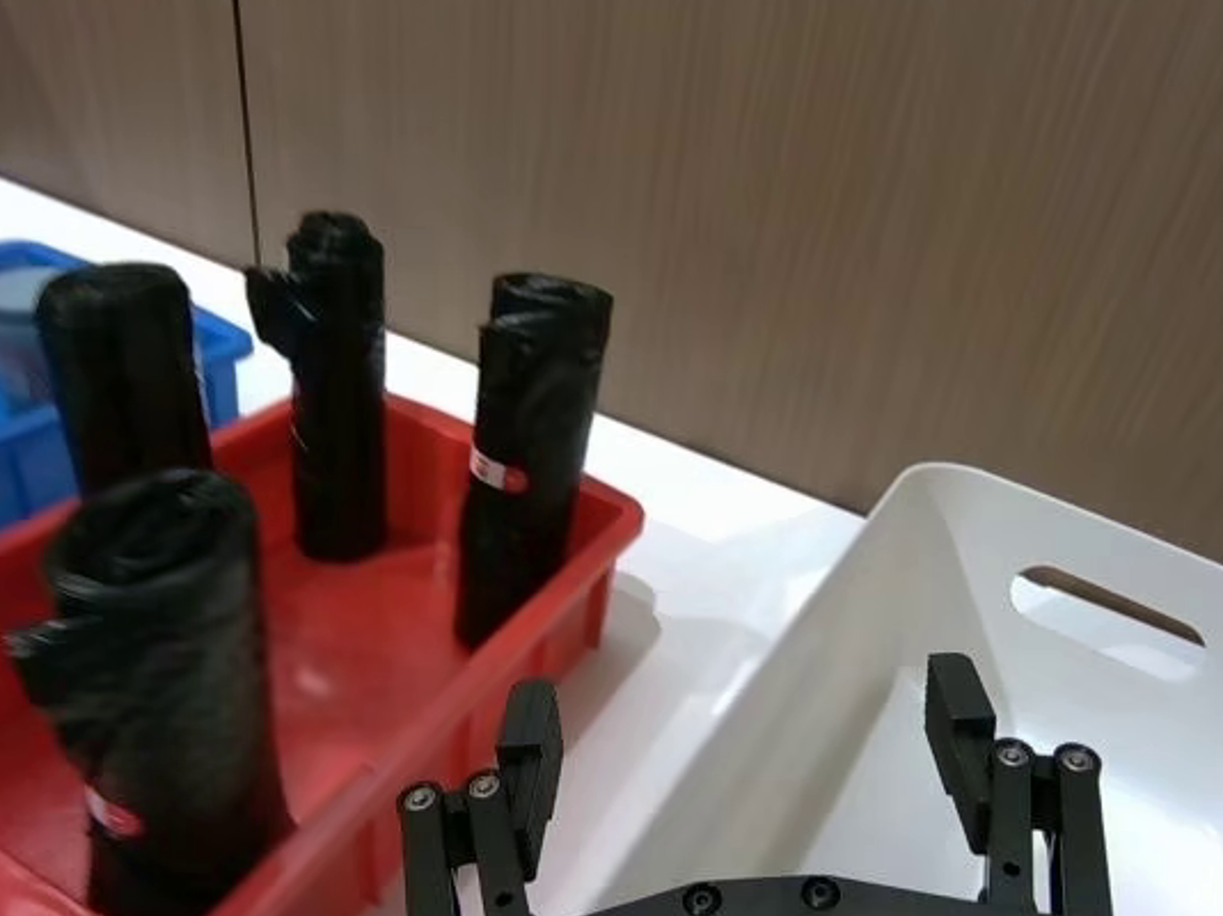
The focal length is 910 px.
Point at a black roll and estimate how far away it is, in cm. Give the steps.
Position in the image: (143, 672)
Endpoints: (50, 721), (269, 697)
Size in the image = √((269 - 50)² + (721 - 697)²) = 220 px
Real size ≈ 4.7 cm
Depth = focal length × real size / size in the image = 910 × 4.7 / 220 = 19.4 cm
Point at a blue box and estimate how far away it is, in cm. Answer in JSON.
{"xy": [30, 456], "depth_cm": 37.1}
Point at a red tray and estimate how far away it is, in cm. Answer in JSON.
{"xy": [383, 701], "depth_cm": 36.4}
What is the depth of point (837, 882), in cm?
10.9
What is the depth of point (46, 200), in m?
0.723
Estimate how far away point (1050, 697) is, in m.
0.399
